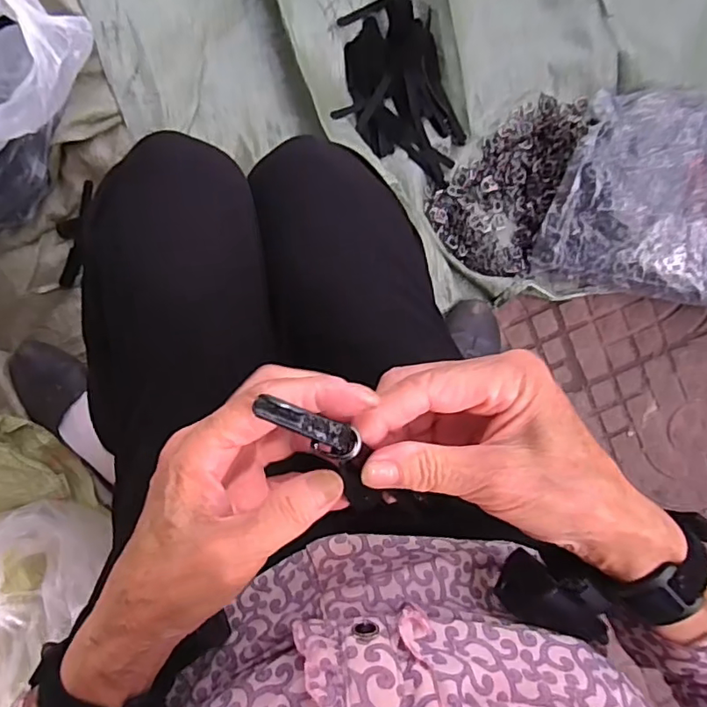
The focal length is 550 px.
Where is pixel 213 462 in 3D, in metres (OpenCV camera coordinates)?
(-0.060, 0.048, 0.227)

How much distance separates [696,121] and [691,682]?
66.3 cm

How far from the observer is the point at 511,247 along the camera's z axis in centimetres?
78.4

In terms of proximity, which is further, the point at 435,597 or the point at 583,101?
the point at 583,101

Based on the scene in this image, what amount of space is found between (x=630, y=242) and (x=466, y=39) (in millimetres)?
328

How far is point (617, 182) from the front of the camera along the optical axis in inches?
29.02

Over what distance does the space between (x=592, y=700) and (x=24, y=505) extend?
0.651 metres

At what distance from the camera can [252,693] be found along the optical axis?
0.233m

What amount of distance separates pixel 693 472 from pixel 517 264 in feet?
1.305

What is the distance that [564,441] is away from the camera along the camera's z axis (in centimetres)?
24.1

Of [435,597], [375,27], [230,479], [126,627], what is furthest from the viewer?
[375,27]

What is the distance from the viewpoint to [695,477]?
817 mm

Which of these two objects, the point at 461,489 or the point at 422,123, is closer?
the point at 461,489

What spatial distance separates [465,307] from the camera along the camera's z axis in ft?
2.521

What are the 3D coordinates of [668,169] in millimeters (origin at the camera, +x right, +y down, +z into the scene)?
(374, -211, 730)

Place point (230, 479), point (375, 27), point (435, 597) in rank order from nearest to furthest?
point (230, 479)
point (435, 597)
point (375, 27)

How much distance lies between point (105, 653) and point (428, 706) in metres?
0.138

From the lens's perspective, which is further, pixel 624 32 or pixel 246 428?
pixel 624 32

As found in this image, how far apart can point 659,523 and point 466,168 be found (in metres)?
0.603

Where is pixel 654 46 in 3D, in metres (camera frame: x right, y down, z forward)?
(0.369, -0.371, 0.776)

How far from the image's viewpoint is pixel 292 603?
12.14 inches

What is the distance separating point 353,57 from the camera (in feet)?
2.434

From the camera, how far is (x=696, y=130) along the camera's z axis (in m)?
0.732
